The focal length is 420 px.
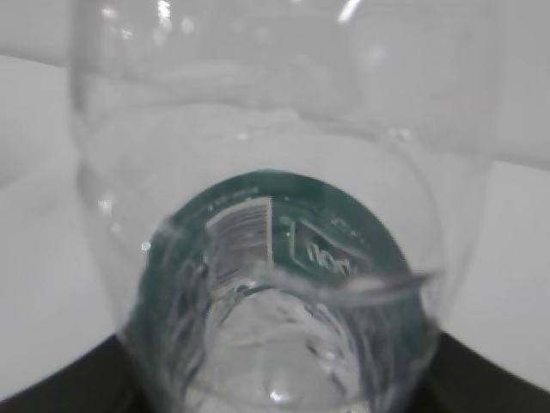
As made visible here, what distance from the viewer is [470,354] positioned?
0.246ft

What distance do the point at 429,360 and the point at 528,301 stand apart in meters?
0.240

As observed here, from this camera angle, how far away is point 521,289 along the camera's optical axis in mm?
277

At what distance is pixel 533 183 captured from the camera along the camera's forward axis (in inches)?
14.99

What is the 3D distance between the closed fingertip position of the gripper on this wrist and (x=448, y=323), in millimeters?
177

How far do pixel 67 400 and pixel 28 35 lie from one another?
667 mm

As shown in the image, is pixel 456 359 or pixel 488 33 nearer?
pixel 456 359

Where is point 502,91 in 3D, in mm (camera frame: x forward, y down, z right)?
(385, -90, 204)

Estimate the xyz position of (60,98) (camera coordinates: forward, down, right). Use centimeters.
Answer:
(52.9, -11.5, -26.9)

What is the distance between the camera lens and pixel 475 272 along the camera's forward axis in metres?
0.290

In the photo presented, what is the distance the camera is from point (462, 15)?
0.362m

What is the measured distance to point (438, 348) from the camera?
7.7 centimetres

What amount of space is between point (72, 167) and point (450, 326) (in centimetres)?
34.2

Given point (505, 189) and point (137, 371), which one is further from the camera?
point (505, 189)

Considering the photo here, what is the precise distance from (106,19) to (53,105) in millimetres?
147

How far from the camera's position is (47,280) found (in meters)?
0.281

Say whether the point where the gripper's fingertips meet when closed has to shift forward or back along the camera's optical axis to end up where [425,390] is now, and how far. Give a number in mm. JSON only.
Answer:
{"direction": "back", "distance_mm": 57}

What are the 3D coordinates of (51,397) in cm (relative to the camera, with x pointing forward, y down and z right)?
(6.2, 3.0, -3.3)

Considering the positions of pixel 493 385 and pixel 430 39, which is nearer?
pixel 493 385

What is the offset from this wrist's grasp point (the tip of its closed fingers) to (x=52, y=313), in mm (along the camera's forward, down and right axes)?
(137, 49, -135)

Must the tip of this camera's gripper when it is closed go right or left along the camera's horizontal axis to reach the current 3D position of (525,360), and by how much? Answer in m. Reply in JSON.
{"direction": "right", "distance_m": 0.138}

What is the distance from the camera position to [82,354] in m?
0.236

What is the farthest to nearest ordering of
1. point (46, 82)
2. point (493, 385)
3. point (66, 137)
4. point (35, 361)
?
point (46, 82), point (66, 137), point (35, 361), point (493, 385)

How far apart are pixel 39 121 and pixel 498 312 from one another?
1.576 ft

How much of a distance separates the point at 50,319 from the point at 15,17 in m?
0.510

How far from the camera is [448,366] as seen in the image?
0.070m

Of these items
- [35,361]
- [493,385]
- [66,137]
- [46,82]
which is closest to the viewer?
[493,385]
